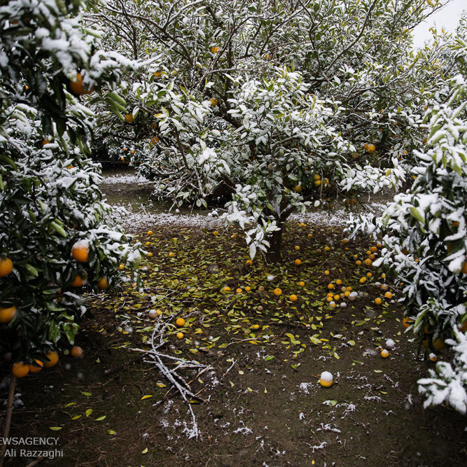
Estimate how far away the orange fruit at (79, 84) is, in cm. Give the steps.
Edges: (76, 73), (93, 90)
Actual size ≈ 9.7 cm
Apparent size = √((93 − 76)² + (90 − 73)²) = 24 px
Focal length ≈ 340 px
Depth = focal length × actual size / apparent size = 340 × 9.7 / 24 = 137.4 cm
